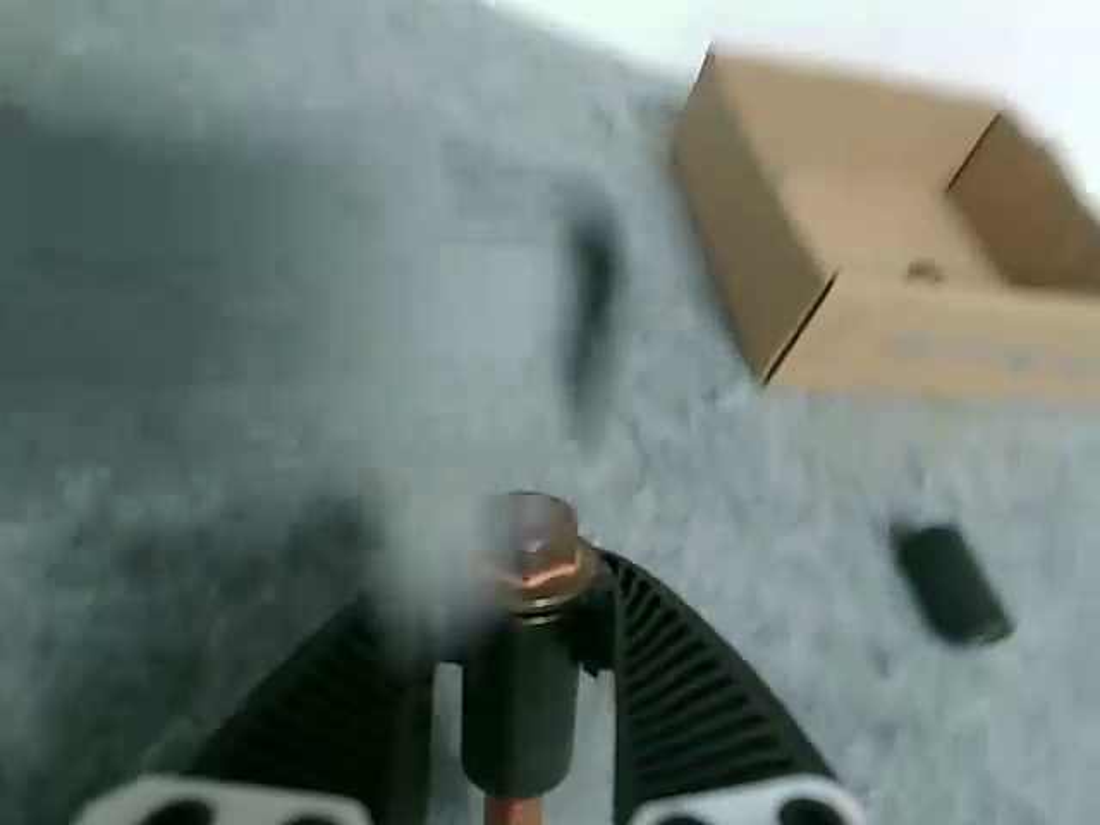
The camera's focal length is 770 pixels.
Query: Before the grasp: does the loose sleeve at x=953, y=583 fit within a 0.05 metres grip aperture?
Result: Yep
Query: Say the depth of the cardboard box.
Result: 0.269 metres
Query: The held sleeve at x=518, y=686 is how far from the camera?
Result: 0.111 metres
